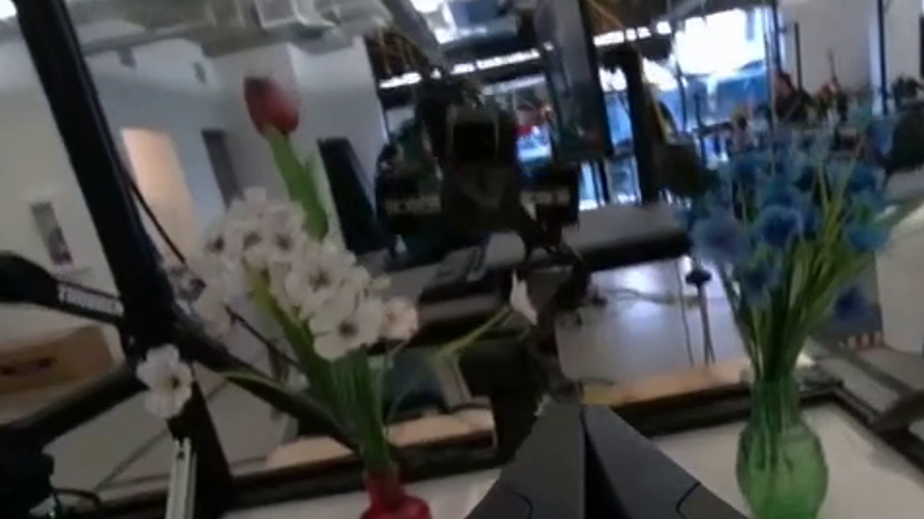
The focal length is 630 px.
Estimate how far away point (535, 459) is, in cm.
8.2
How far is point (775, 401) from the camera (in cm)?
50.4
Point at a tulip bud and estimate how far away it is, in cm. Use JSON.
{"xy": [272, 105], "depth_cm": 45.3}
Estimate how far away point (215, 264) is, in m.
0.40
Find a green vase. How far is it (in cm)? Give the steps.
Location: (779, 465)
Edge pixels: (739, 453), (822, 453)
Apparent span = 822 - 739 = 83 px
Real span: about 6.5 cm
Depth = focal length * real span / apparent span = 630 * 6.5 / 83 = 49.3 cm
